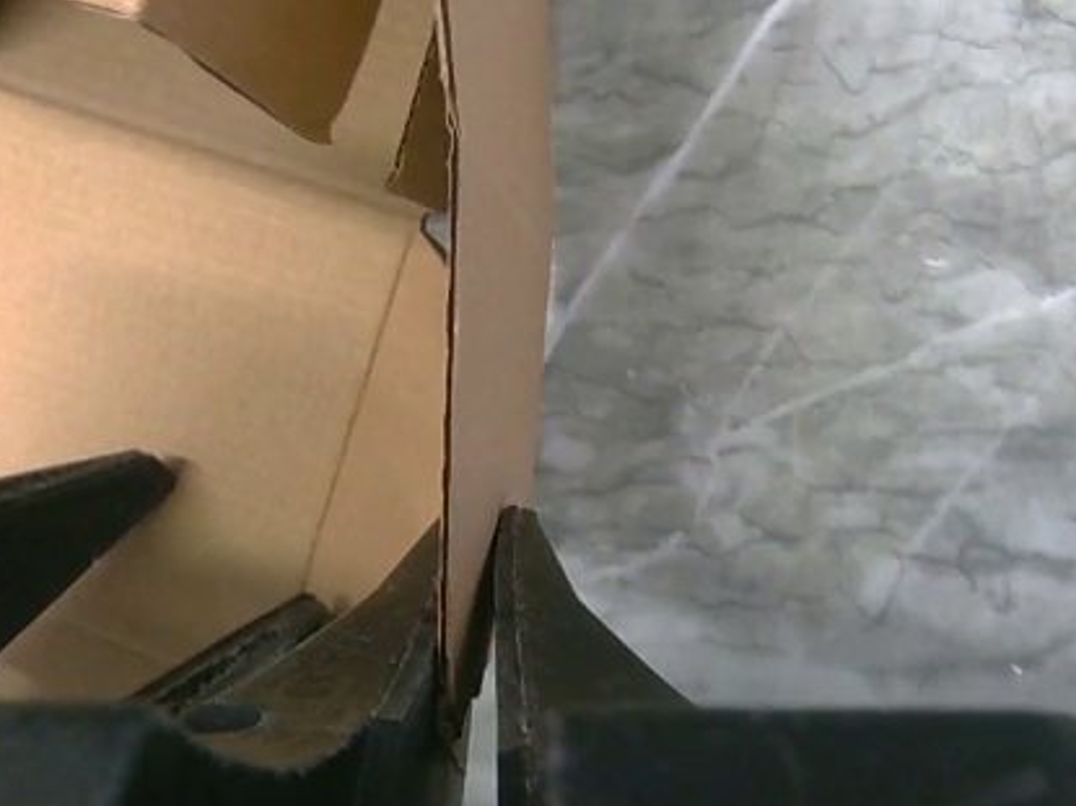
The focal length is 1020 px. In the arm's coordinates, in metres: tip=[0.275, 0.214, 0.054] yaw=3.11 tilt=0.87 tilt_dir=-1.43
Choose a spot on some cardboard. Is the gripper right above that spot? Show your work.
Cardboard: at (102, 244)
Where the gripper would land: (543, 502)
Gap right in the picture ≈ -0.089 m
Gap up in the picture ≈ 0.050 m
Picture right, in the arm's axes = (cos(yaw), sin(yaw)) = (cos(3.11), sin(3.11)) = (-1.000, 0.032)
Picture up, in the arm's axes = (-sin(yaw), cos(yaw)) = (-0.032, -1.000)
Move = gap right × picture right + gap up × picture up = -0.089 × (-1.000, 0.032) + 0.050 × (-0.032, -1.000) = (0.087, -0.053) m
New position = tip + move = (0.275, 0.214) + (0.087, -0.053) = (0.362, 0.161) m
Distance to move = √(0.087² + (-0.053)²) = 0.102 m
Lined up (within 0.02 m)? 0.102 ≥ 0.02, so no
